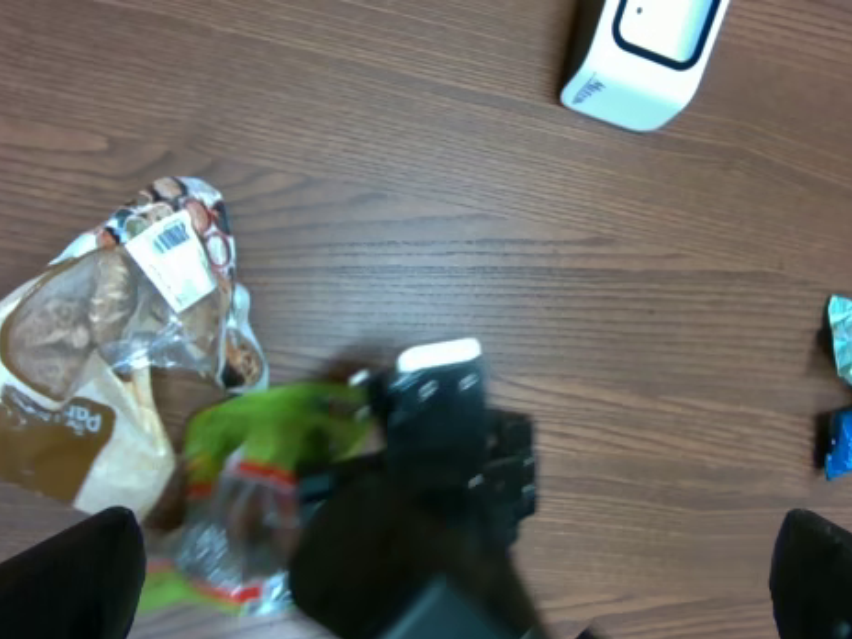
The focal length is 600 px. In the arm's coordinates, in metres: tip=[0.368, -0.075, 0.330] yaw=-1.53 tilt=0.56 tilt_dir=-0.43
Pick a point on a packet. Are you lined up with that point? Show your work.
Packet: at (19, 397)
Spot straight below the gripper: (315, 399)
Offset right in the image ≈ -0.159 m
Offset up in the image ≈ 0.004 m
Image right, in the arm's axes = (cos(yaw), sin(yaw)) = (cos(-1.53), sin(-1.53)) = (0.041, -0.999)
Image up, in the arm's axes = (-sin(yaw), cos(yaw)) = (0.999, 0.041)
Move = offset right × image right + offset up × image up = -0.159 × (0.041, -0.999) + 0.004 × (0.999, 0.041) = (-0.003, 0.159) m
New position = tip + move = (0.368, -0.075) + (-0.003, 0.159) = (0.365, 0.084) m
Length of the move = √((-0.003)² + 0.159²) = 0.159 m
Lined up (within 0.02 m)? 0.159 ≥ 0.02, so no
